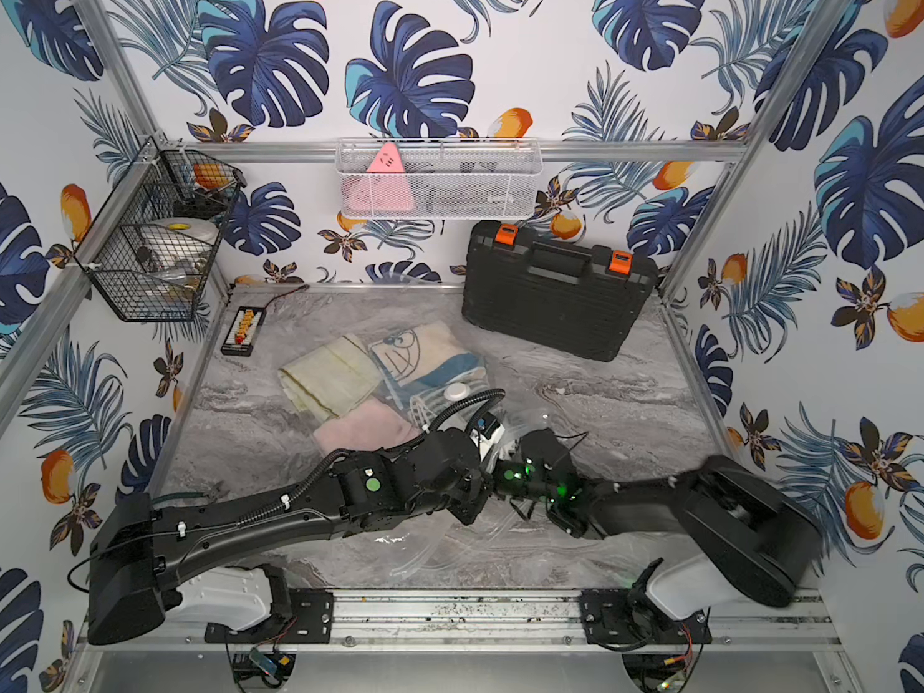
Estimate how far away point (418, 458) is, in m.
0.538
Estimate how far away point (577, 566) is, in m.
0.816
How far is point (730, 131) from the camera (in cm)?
93.8
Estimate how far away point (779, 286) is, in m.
0.875
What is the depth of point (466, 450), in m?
0.547
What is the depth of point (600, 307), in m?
0.925
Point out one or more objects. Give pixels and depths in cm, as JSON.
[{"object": "pink folded towel", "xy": [358, 430], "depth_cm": 92.1}, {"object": "cream striped folded towel", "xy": [338, 374], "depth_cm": 102.9}, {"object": "blue white patterned towel", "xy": [429, 370], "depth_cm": 103.5}, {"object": "clear plastic vacuum bag", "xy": [389, 385], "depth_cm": 101.9}, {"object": "black white striped towel", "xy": [424, 408], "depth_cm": 95.3}, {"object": "pink triangular object", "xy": [385, 189], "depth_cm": 88.9}]
